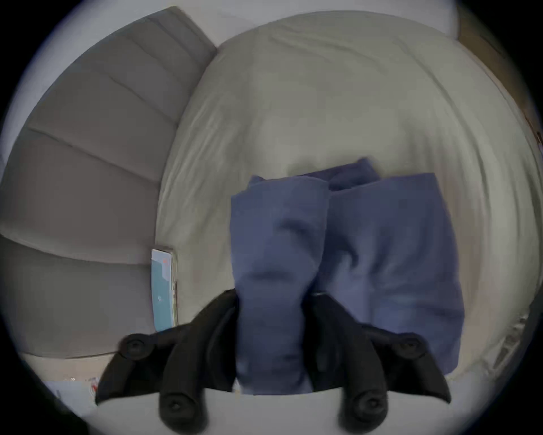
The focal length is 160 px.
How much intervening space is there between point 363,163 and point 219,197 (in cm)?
17.6

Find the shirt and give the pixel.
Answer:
(276, 250)

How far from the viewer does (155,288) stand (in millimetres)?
220

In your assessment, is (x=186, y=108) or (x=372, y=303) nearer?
(x=372, y=303)

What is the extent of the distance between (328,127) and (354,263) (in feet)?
0.493

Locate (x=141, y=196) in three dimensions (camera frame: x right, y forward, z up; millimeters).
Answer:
(-236, 228, 39)

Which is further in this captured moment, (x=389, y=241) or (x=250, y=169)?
(x=250, y=169)

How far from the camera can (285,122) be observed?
187 mm

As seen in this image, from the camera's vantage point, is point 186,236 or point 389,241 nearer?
point 389,241

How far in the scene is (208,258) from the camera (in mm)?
196

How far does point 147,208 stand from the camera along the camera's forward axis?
0.240 metres

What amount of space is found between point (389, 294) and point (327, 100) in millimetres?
234

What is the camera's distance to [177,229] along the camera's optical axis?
232 millimetres

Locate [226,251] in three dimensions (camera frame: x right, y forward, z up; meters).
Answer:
(-0.054, 0.186, -0.039)

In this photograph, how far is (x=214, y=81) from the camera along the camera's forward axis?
0.303 m

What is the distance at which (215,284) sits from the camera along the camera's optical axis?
0.186 m

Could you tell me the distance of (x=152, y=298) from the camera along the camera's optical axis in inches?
8.74
